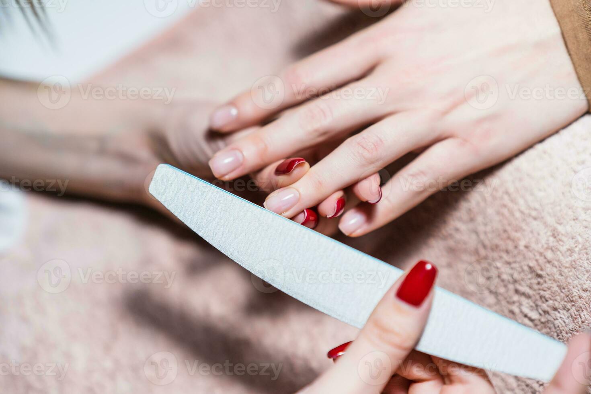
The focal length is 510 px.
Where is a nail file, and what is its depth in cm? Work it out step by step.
Location: (347, 279)
Edge pixels: (149, 187), (554, 371)
Span in the image = sqrt((554 - 149)^2 + (371 - 187)^2) = 445 px
Real span ≈ 17.0 cm
Depth = focal length * real span / span in the image = 510 * 17.0 / 445 = 19.5 cm
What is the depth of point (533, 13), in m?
0.258
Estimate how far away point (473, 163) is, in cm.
26.3
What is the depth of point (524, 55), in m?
0.260
